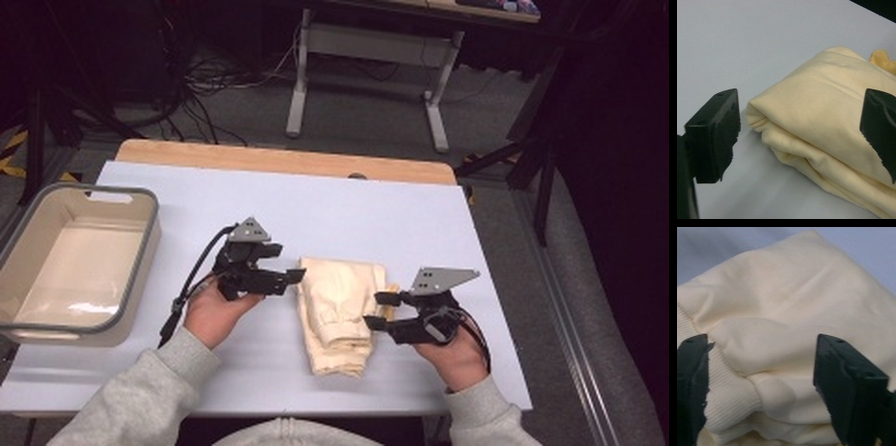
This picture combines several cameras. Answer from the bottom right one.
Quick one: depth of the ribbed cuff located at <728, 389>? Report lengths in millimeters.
Depth: 124mm.
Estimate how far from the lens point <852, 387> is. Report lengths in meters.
Around 0.073m.
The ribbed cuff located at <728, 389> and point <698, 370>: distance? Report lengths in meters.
The distance is about 0.052m.
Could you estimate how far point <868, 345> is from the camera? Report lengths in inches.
Around 5.7in.
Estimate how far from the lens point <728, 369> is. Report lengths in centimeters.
Roughly 13.1cm from the viewpoint.
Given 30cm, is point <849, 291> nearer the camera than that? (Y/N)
Y
